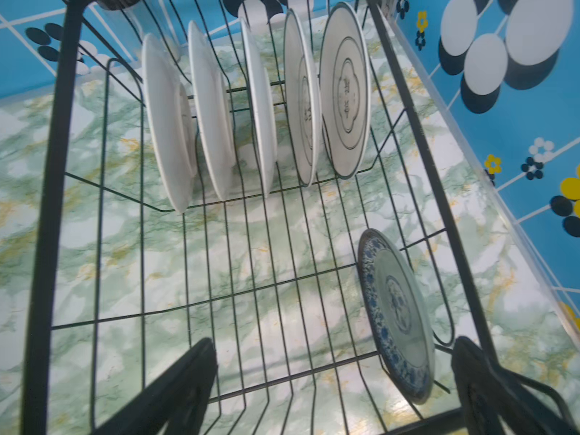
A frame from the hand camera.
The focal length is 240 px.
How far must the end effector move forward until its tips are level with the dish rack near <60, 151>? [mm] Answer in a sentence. Along the tool axis, the dish rack near <60, 151> sits beyond the tool tip by 137 mm.
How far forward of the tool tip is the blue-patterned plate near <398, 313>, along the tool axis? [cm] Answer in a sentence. Along where the gripper points, the separation between its tips and the blue-patterned plate near <398, 313> is 10.6 cm.
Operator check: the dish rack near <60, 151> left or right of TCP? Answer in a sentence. Aligning the TCP with the dish rack near <60, 151> requires a shift to the left.
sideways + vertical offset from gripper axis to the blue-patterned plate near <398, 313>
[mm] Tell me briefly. You'd move 67 mm right and 95 mm down.
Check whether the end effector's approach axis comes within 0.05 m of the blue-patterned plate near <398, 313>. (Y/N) N.
